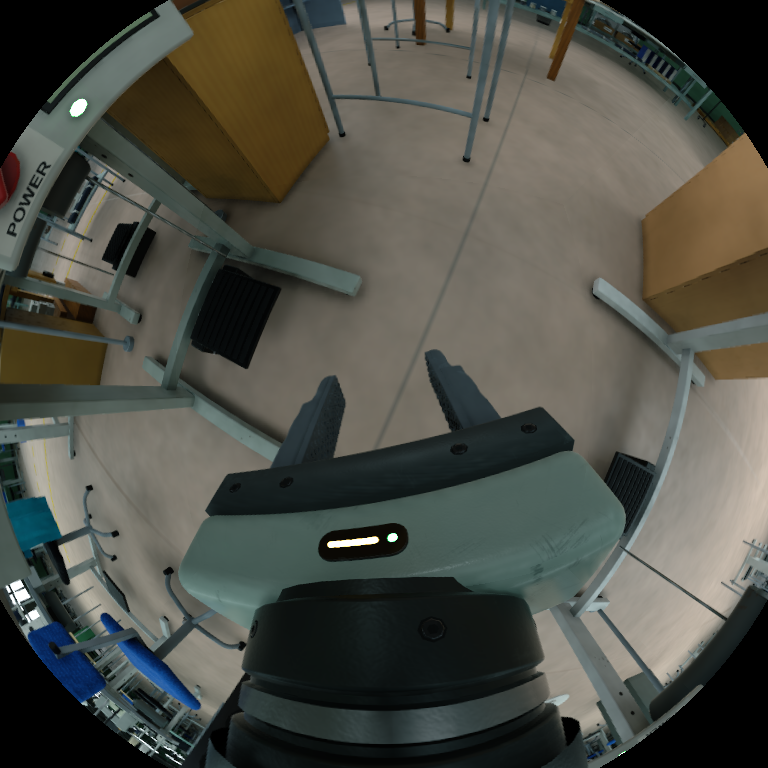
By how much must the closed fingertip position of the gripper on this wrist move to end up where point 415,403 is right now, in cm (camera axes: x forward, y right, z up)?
(47.0, 7.8, -5.2)

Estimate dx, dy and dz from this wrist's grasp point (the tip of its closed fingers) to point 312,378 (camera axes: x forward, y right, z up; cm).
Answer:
(49.7, -18.8, 1.1)

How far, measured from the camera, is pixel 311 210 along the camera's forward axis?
2.278ft

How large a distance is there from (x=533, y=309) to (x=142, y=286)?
150.7 centimetres

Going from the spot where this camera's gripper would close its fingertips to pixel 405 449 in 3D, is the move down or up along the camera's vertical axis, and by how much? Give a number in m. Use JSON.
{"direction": "down", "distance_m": 0.022}

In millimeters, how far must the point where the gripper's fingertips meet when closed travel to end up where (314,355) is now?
535

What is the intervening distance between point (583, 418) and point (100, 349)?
1995mm

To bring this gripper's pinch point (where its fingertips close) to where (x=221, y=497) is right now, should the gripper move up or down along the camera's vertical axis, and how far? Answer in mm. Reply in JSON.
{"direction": "down", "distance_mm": 41}

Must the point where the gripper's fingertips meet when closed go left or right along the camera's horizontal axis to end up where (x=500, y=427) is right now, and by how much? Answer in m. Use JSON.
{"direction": "right", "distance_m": 0.033}

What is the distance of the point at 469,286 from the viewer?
2.119 ft

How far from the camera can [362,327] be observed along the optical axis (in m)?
0.671

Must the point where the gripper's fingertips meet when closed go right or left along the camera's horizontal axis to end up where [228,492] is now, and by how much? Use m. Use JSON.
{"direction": "left", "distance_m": 0.051}

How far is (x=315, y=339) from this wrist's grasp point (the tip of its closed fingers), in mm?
542

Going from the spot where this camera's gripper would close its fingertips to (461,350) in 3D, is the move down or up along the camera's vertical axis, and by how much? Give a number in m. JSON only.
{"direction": "up", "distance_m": 0.081}

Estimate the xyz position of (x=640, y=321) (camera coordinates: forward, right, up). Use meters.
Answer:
(0.535, 0.800, 0.195)

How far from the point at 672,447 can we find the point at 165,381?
4.971 feet

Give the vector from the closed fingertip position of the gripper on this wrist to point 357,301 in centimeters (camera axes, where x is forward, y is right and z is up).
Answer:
(48.8, -7.0, 21.3)

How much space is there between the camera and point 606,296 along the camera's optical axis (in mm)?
554

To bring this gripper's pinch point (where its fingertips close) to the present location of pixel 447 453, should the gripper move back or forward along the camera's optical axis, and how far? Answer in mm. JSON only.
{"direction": "back", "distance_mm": 119}

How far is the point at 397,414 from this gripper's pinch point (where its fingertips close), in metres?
0.482
